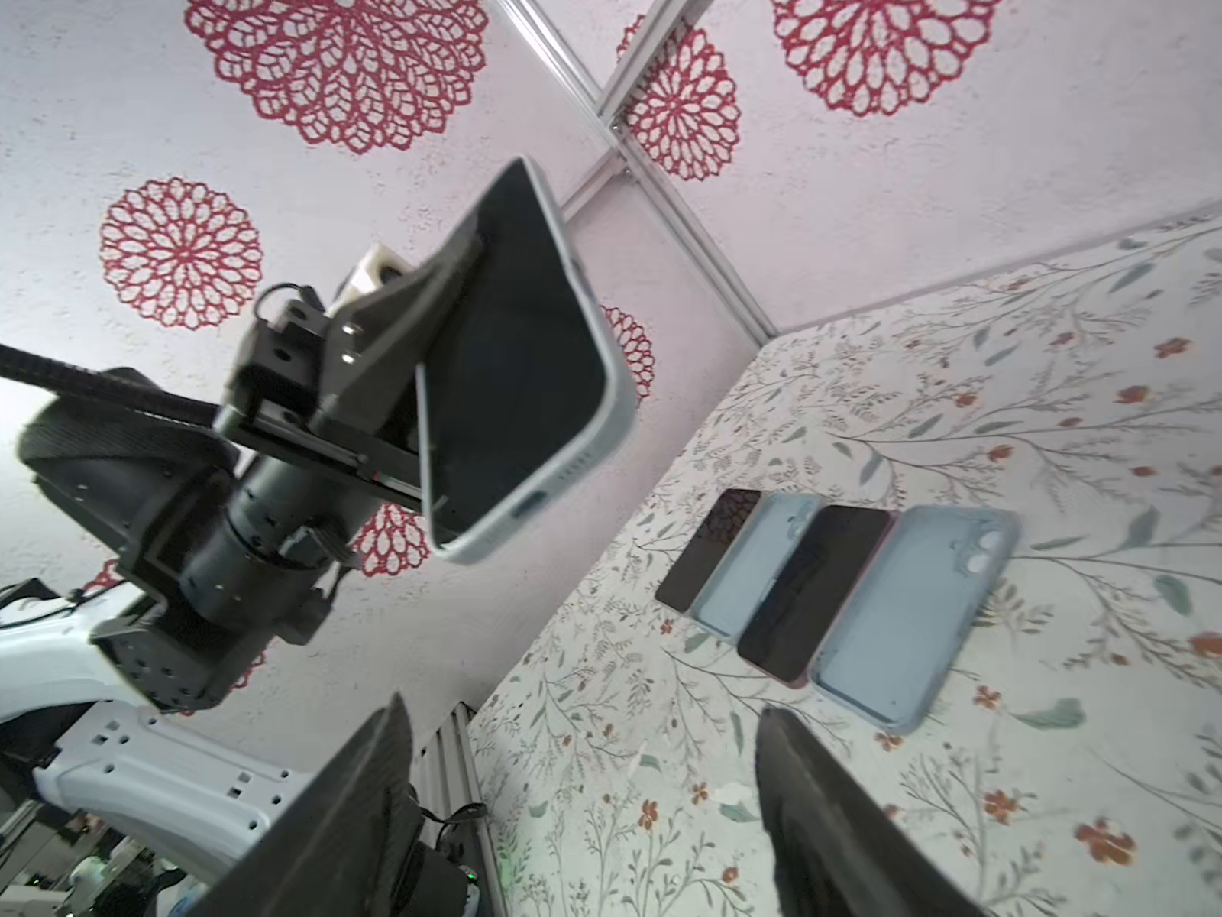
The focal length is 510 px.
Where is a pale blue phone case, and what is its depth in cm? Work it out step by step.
Pixel: (907, 616)
Edges: (857, 711), (964, 508)
Size in the image = √((964 - 857)² + (711 - 508)²) = 229 px
Physical size ≈ 15.1 cm
Depth = focal length × physical size / size in the image = 510 × 15.1 / 229 = 33.6 cm
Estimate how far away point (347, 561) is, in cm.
23.5
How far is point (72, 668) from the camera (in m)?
0.321
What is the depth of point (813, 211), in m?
0.666
